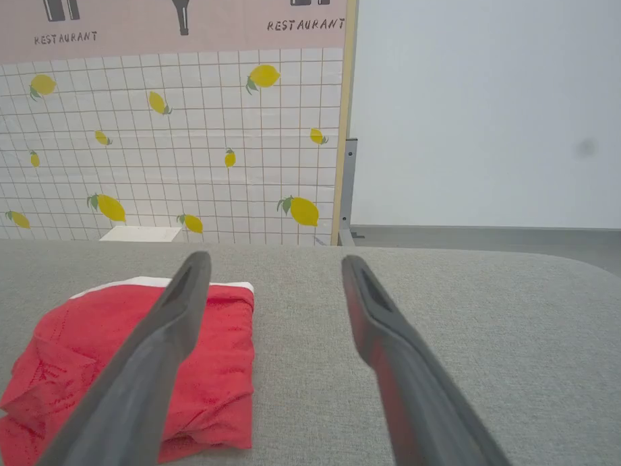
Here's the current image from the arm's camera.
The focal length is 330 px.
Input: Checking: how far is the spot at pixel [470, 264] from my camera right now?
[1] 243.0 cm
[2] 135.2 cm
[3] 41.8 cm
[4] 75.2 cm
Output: 3
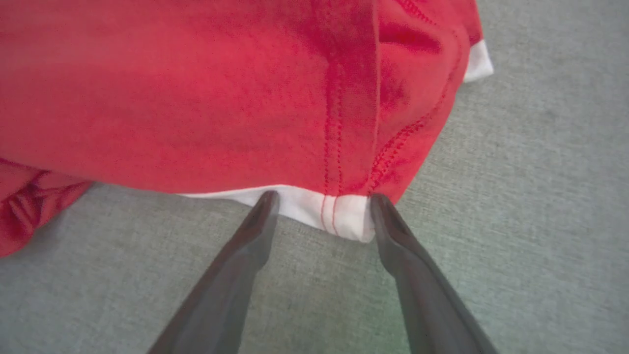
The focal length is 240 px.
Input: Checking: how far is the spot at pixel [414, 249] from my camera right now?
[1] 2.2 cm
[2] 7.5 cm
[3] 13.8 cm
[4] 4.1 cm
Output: 2
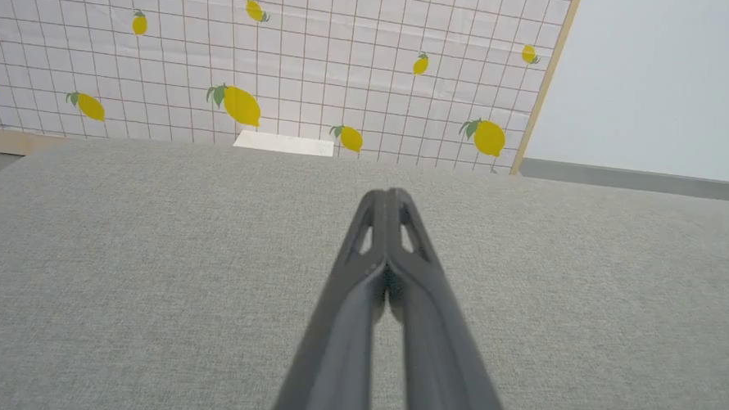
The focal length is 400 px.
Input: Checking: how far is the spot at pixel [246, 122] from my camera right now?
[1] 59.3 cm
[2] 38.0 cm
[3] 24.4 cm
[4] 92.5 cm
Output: 4
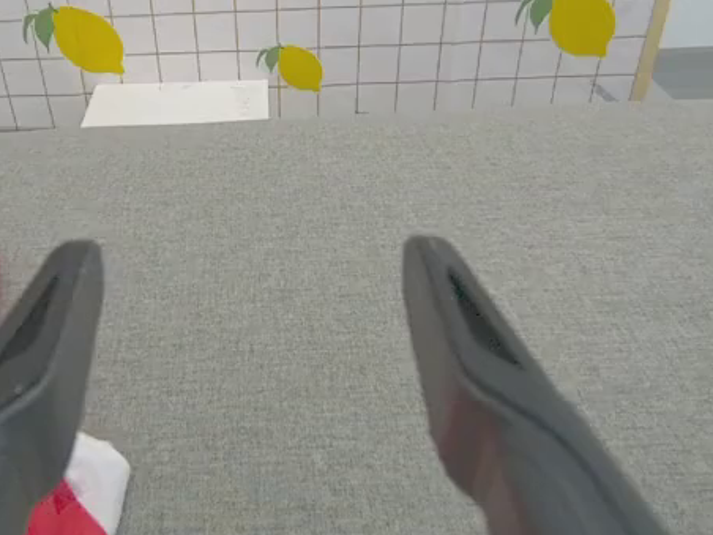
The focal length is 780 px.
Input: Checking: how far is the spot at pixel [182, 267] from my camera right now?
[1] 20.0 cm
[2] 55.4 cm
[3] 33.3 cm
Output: 3
